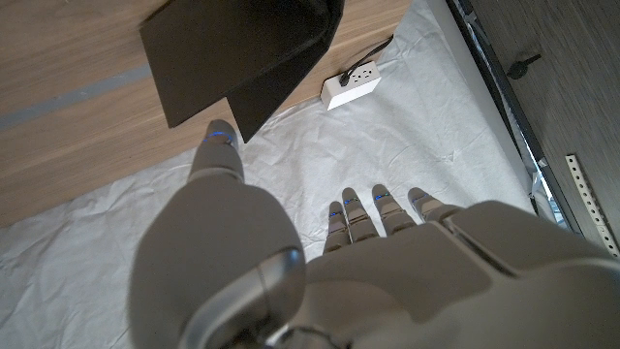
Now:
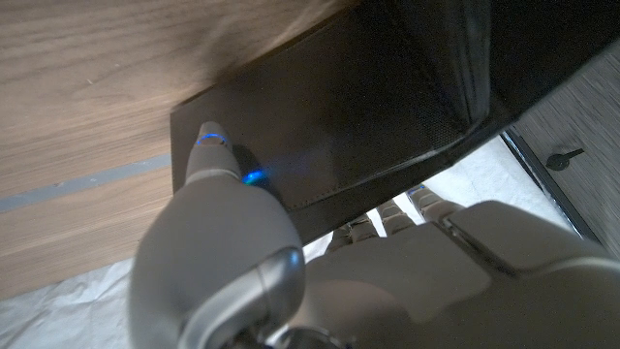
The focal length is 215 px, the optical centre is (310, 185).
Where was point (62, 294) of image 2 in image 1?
[77, 208]
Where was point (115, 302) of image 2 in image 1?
[125, 211]
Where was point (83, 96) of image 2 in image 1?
[64, 14]
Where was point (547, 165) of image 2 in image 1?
[508, 73]
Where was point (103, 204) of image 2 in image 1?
[94, 117]
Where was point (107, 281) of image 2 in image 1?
[112, 196]
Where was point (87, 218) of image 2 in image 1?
[84, 132]
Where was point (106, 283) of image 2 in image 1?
[112, 197]
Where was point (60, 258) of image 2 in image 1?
[68, 174]
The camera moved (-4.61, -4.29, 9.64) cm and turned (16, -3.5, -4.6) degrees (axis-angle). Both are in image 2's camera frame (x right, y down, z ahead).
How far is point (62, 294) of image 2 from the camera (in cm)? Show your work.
In image 1: (77, 208)
Lens distortion: small, but non-square pixels can throw off triangulation
Estimated depth ≈ 40.9 cm
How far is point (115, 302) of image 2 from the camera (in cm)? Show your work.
In image 1: (125, 211)
Lens distortion: small, but non-square pixels can throw off triangulation
Estimated depth ≈ 41.2 cm
